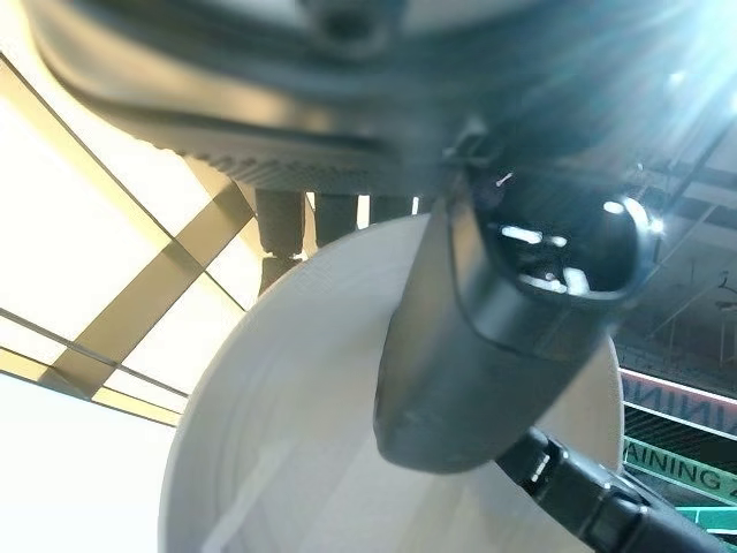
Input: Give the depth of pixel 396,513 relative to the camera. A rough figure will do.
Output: Roughly 0.12 m.
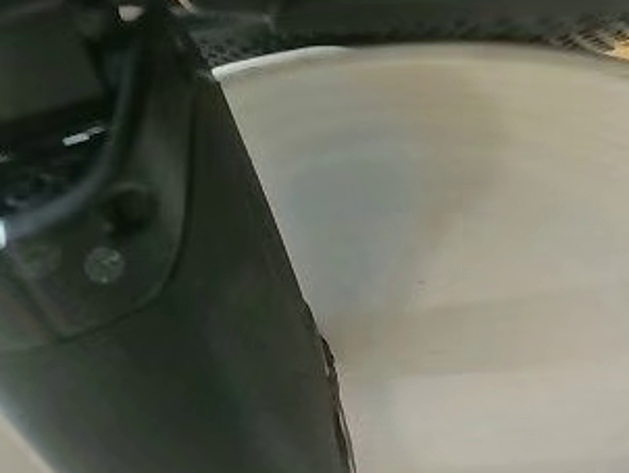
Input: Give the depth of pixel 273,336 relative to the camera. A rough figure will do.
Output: Roughly 0.07 m.
